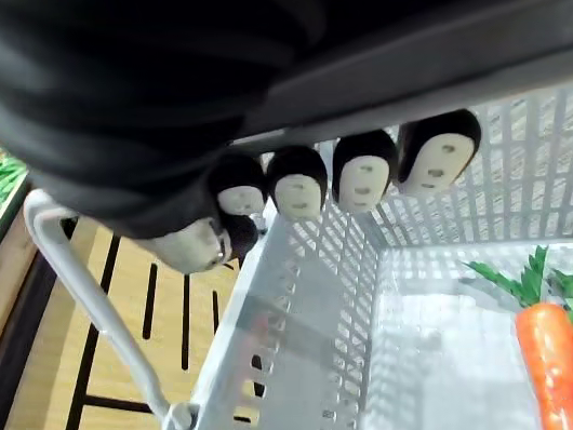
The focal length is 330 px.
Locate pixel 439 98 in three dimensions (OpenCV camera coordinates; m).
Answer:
(0.031, -0.024, 0.066)

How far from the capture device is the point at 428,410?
276 mm

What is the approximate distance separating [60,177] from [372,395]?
31.9 cm

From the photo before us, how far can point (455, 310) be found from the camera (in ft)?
1.011

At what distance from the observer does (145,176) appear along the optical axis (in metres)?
0.068

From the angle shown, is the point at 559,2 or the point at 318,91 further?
the point at 318,91

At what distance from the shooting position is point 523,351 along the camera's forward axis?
263mm

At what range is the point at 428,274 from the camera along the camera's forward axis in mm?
341

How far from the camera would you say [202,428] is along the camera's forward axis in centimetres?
15.7

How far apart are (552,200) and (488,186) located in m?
0.055

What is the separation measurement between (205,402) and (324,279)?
0.141 meters

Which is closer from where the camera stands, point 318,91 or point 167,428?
point 318,91

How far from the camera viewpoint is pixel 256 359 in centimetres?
19.6

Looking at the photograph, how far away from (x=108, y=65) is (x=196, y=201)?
0.040 m

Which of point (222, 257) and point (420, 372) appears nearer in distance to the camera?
point (222, 257)

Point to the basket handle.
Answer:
[107,312]

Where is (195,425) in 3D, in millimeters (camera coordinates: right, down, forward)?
(-44, 101, 155)

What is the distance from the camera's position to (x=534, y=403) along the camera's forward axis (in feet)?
0.810
